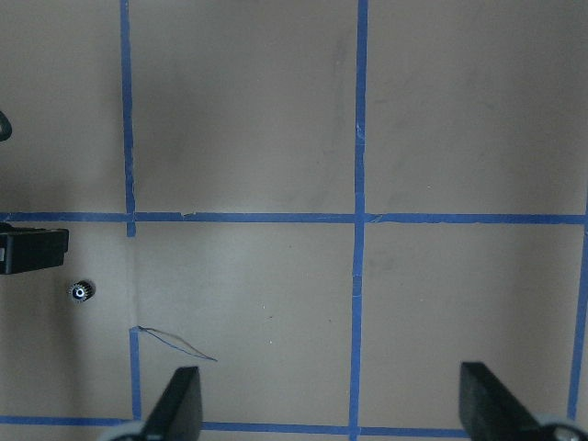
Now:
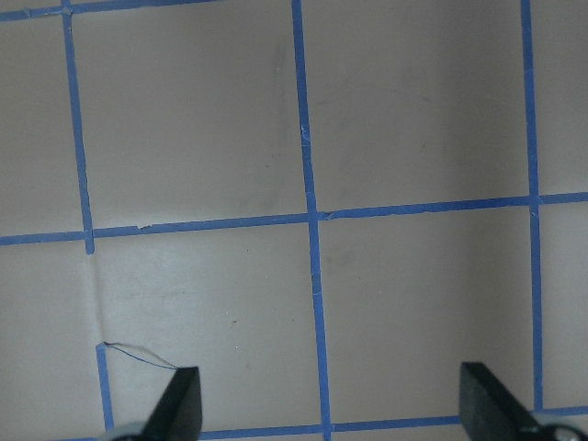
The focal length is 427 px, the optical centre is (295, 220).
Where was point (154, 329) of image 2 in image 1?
[189, 317]
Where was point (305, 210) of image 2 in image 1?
[353, 211]
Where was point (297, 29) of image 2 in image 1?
[361, 23]
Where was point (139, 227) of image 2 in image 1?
[182, 214]
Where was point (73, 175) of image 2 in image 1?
[119, 156]
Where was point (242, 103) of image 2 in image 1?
[297, 95]
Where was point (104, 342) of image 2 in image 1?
[138, 326]
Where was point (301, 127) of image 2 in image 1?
[357, 125]
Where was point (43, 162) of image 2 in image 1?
[90, 140]
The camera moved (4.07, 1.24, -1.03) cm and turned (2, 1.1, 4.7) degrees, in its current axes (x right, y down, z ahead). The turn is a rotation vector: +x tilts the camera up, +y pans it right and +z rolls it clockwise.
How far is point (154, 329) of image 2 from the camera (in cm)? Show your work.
Match in image 1: (189, 317)
Lens distortion: small
With the camera's turn undone = (189, 317) rotated by (-2, -1.1, -4.7) degrees = (188, 342)
Disparity in x = 188 - 154 = 34 px
Pixels from centre = 188 - 295 = -107 px
Depth = (focal length · move right - pixels from centre · move ahead) / disparity = (427 · 4.07 - (-107) · (-1.03)) / 34 = (1737.89 - 110.21) / 34 = 1627.68 / 34 = 47.9 cm
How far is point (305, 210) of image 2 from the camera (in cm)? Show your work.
Match in image 1: (353, 211)
Lens distortion: small
With the camera's turn undone = (353, 211) rotated by (-2, -1.1, -4.7) degrees = (344, 222)
Disparity in x = 344 - 305 = 39 px
Pixels from centre = 344 - 295 = 49 px
Depth = (focal length · move right - pixels from centre · move ahead) / disparity = (427 · 4.07 - 49 · (-1.03)) / 39 = (1737.89 - (-50.47)) / 39 = 1788.36 / 39 = 45.9 cm
